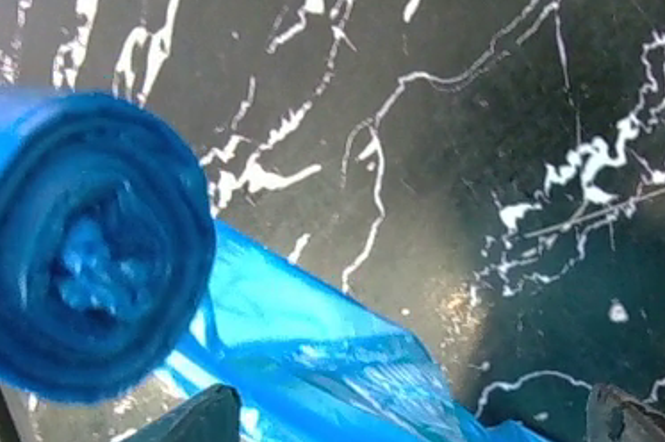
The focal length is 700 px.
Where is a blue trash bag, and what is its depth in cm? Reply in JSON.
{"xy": [43, 216], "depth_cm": 6.7}
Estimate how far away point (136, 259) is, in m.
0.07
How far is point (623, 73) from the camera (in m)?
0.16
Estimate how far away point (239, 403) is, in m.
0.14
